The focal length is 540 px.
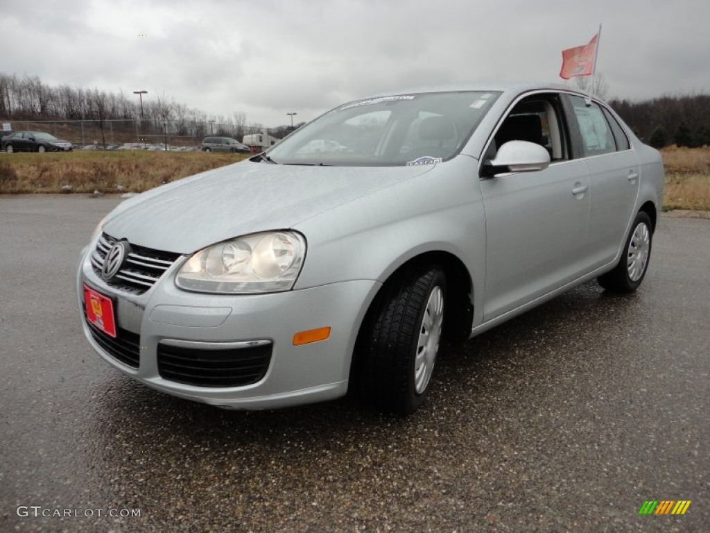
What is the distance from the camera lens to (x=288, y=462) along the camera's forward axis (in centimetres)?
211

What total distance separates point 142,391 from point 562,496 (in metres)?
1.96

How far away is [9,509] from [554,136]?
332cm

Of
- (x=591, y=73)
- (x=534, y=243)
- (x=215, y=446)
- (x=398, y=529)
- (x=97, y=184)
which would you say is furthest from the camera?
(x=97, y=184)

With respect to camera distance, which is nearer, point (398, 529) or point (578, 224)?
point (398, 529)

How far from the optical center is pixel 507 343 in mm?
3328

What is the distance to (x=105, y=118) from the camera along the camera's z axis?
42500 mm

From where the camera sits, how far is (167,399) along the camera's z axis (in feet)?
8.49

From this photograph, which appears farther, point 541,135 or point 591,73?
point 591,73

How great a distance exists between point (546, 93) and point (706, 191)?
10133mm

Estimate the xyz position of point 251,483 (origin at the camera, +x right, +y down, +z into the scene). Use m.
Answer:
(-0.38, 0.80, 1.98)

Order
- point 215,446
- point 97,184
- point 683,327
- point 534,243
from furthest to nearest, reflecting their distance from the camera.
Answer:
point 97,184 > point 683,327 > point 534,243 > point 215,446

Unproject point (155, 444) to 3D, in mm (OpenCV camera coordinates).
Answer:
(-818, 729, 2217)

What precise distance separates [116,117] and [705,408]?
6620 centimetres

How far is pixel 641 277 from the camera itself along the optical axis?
14.3 ft

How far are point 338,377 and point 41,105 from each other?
8442cm

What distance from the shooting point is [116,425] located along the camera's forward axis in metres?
2.37

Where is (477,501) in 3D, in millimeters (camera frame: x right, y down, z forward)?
(424, 813, 1873)

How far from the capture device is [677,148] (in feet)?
186

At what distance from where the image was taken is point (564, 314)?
3877 millimetres

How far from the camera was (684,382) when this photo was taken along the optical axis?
279cm

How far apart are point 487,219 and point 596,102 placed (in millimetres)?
2042

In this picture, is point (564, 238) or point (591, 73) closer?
point (564, 238)
